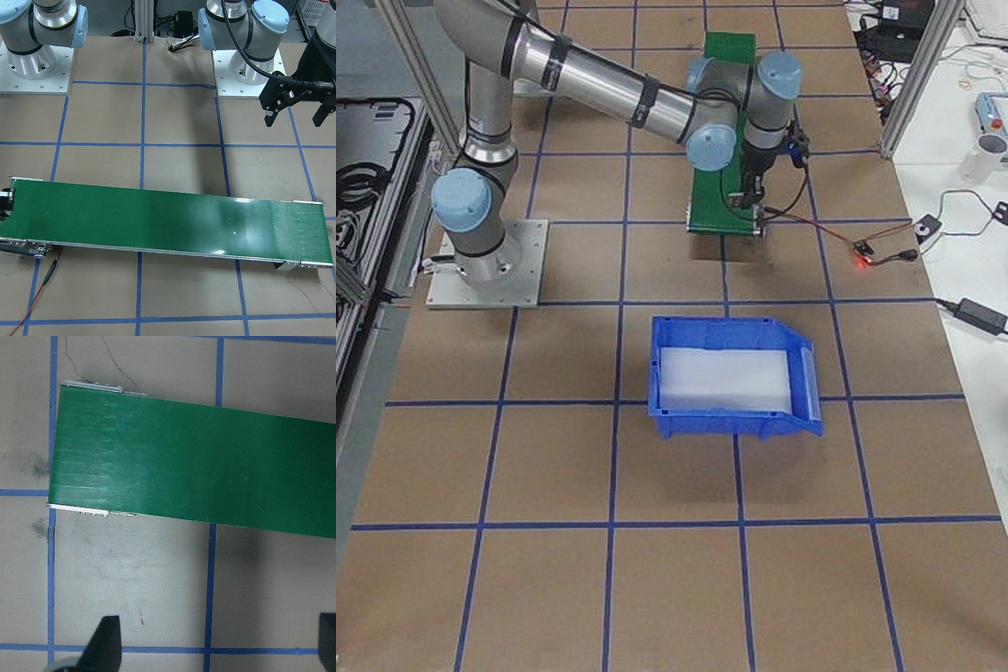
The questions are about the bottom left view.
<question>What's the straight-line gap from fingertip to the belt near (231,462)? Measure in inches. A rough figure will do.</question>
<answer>11 inches.</answer>
